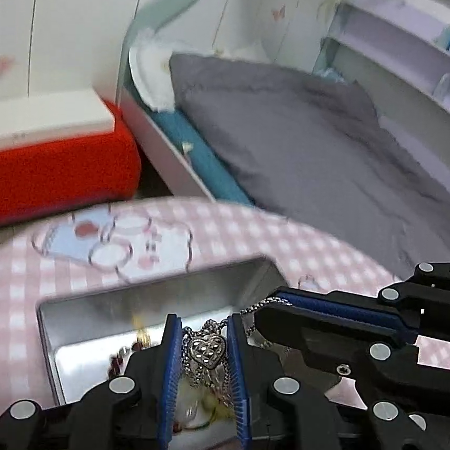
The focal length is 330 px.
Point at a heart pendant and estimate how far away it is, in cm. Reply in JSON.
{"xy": [206, 349], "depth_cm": 12.1}
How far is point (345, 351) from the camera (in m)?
0.093
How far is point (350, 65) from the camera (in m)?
1.518
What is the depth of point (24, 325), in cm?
19.6
